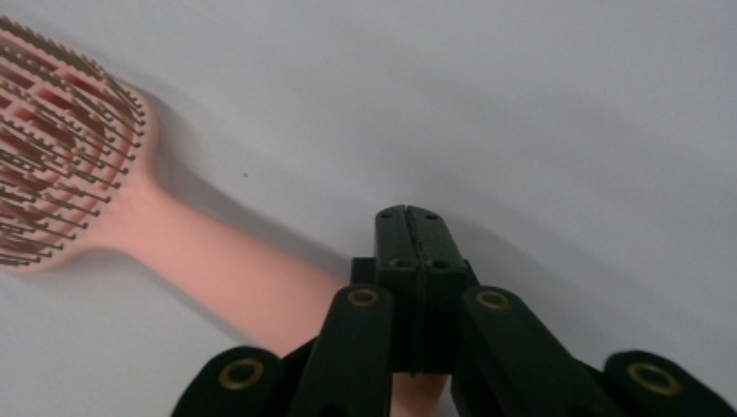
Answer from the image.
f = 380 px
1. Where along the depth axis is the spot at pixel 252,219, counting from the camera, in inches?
5.1 in
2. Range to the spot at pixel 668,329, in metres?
0.114 m
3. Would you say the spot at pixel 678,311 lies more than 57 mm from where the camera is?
yes
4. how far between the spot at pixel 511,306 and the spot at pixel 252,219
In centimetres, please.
9.0 cm
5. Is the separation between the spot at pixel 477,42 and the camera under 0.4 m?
yes
